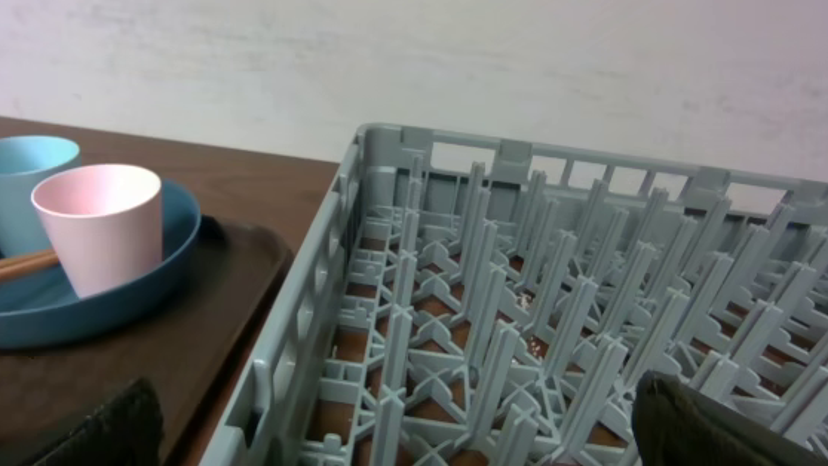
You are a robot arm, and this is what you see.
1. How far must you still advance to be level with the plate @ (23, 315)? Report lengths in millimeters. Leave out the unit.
153
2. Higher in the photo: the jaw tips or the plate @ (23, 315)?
the plate @ (23, 315)
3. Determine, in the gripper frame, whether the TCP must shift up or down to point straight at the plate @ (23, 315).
down
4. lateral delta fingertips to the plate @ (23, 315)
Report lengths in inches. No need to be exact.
8 left
